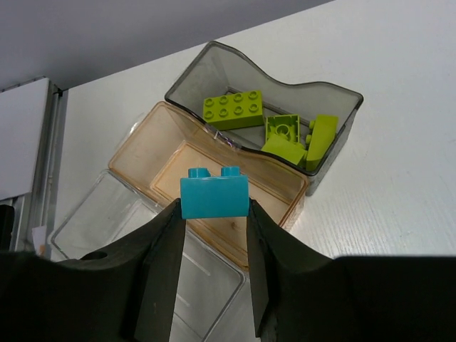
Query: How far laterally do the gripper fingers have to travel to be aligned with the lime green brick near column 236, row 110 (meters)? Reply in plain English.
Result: Measured left/right from the fingertips, the lime green brick near column 236, row 110 sits 0.014 meters to the right.
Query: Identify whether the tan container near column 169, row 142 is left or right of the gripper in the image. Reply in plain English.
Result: With the gripper as reference, the tan container near column 169, row 142 sits to the left.
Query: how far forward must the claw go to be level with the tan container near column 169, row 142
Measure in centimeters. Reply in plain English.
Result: For the fingertips to be even with the tan container near column 169, row 142, the arm must advance 13.3 centimeters.
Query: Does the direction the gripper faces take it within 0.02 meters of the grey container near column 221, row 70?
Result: nope
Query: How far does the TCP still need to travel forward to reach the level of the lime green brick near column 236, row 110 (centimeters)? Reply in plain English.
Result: The approach depth from the fingertips to the lime green brick near column 236, row 110 is about 15.3 centimeters.
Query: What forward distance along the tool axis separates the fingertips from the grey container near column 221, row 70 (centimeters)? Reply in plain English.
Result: The forward offset of the grey container near column 221, row 70 from the gripper's fingertips along the gripper's axis is 19.9 centimeters.
